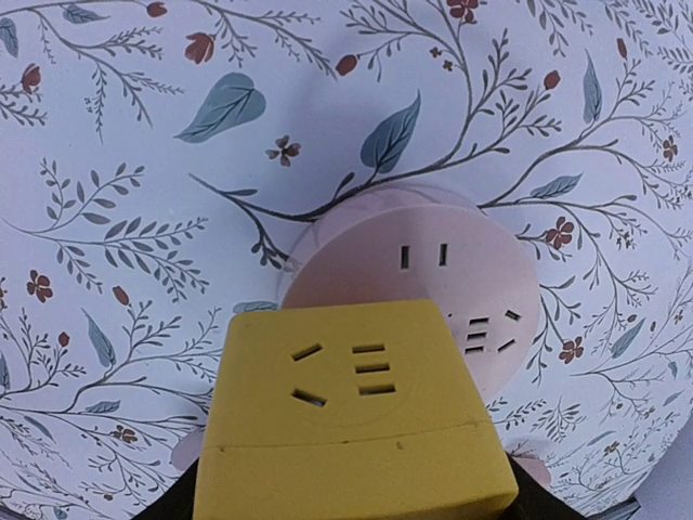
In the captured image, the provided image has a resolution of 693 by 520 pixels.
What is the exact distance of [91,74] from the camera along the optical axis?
0.10m

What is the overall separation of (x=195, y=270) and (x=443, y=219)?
0.10 metres

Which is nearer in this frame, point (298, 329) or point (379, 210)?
point (298, 329)

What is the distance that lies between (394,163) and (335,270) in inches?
1.88

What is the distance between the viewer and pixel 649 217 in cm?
15.5

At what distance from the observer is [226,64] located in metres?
0.11

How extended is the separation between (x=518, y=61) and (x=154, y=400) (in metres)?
0.23

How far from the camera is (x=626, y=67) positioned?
124 mm

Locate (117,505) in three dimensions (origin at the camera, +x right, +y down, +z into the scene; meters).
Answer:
(-0.172, 0.184, 0.195)

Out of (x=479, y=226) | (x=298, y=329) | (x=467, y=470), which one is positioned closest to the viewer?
(x=467, y=470)

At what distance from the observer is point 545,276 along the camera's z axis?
0.16 m

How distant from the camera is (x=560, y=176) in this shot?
0.461 feet

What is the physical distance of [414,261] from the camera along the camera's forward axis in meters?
0.12

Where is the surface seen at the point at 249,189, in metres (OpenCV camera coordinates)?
(-0.036, -0.025, 0.129)

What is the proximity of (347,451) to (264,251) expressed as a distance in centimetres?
9.2

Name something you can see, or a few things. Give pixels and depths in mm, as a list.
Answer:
- yellow cube plug (357, 433): 63 mm
- round pink socket (433, 271): 115 mm

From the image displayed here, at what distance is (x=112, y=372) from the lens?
0.15m

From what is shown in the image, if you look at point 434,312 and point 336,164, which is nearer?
point 434,312
